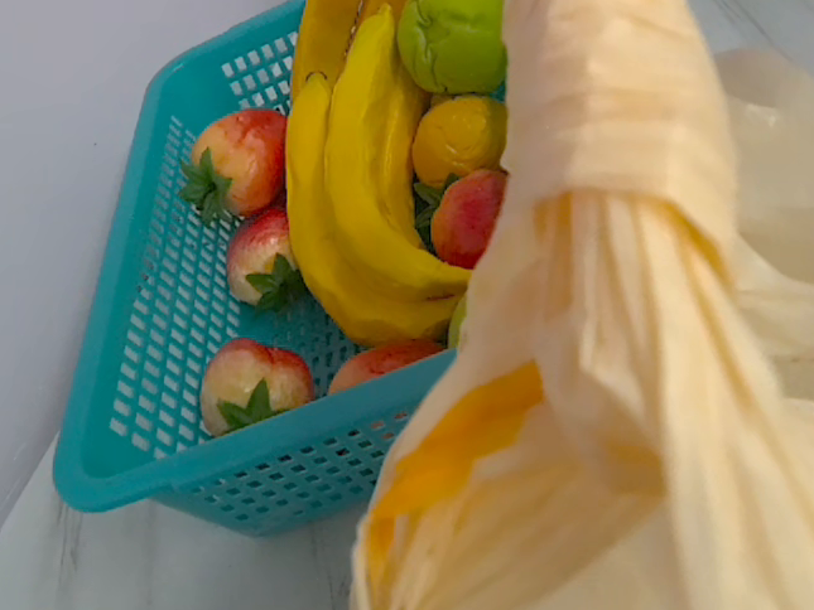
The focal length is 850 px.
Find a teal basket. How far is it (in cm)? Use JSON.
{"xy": [117, 411], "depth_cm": 39.7}
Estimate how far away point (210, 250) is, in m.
0.54
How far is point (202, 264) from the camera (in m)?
0.52
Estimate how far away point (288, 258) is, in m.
0.51
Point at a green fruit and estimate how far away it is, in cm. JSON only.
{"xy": [454, 53], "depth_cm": 47.8}
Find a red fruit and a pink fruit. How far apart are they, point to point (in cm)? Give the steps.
Red fruit: pixel (260, 379), depth ≈ 42.6 cm
Pink fruit: pixel (471, 201), depth ≈ 45.9 cm
Gap across the image ≈ 13.7 cm
Depth gap = 45.9 − 42.6 = 3.3 cm
Straight-line distance = √(gap across the image² + depth gap²) = √(13.7² + 3.3²) = 14.1 cm
